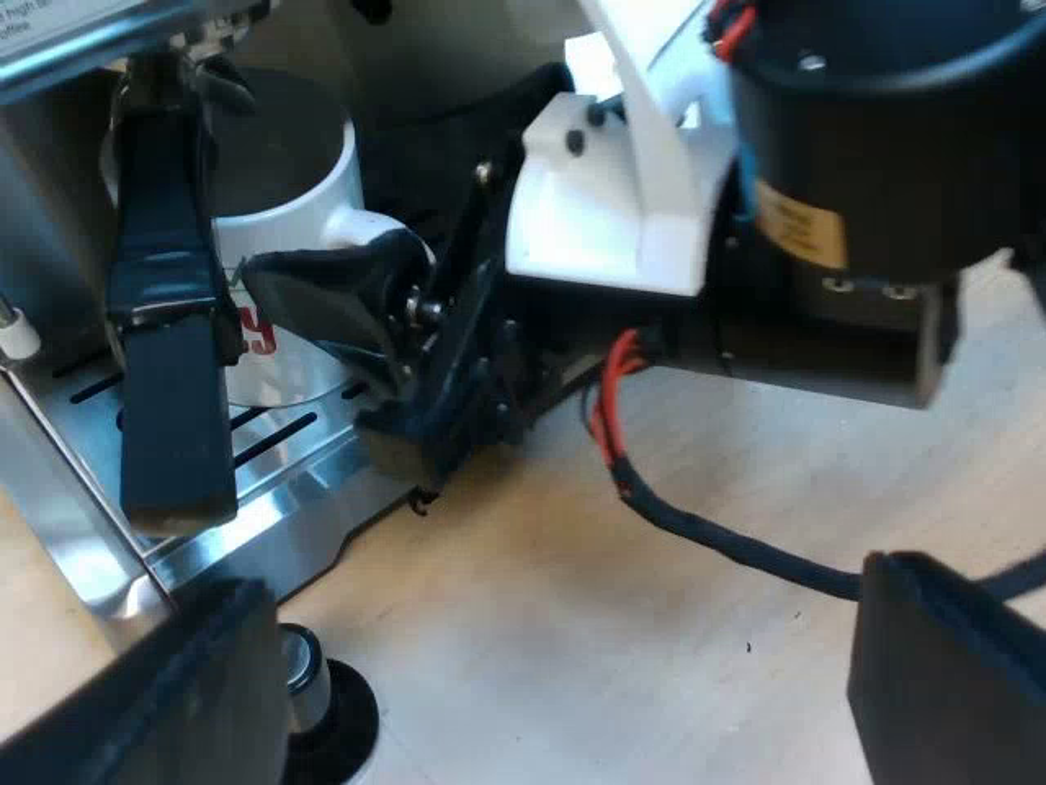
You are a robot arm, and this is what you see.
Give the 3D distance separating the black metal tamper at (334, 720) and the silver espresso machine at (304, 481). approximately 8.5 cm
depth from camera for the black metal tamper approximately 34.1 cm
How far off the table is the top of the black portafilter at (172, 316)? approximately 20.1 cm
